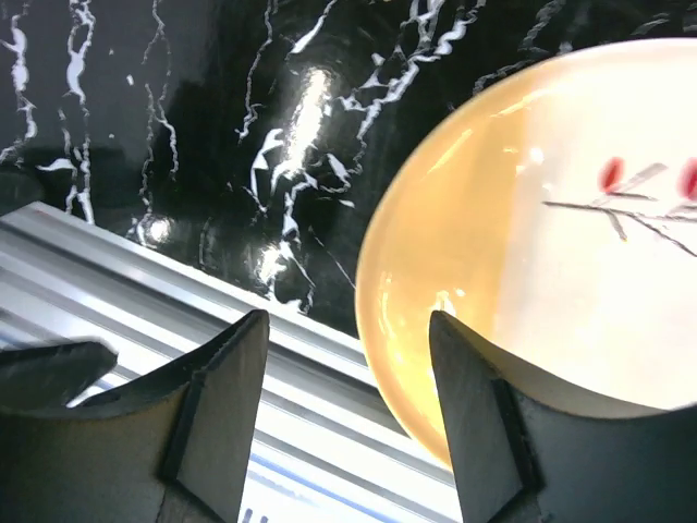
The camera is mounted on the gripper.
Tell me the distance from the viewpoint to the glossy cream-rimmed round plate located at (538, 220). Use centimetres. Answer: 17.3
How far across, left or right, is the glossy cream-rimmed round plate from the jaws? Use centimetres. Answer: right by 7.8
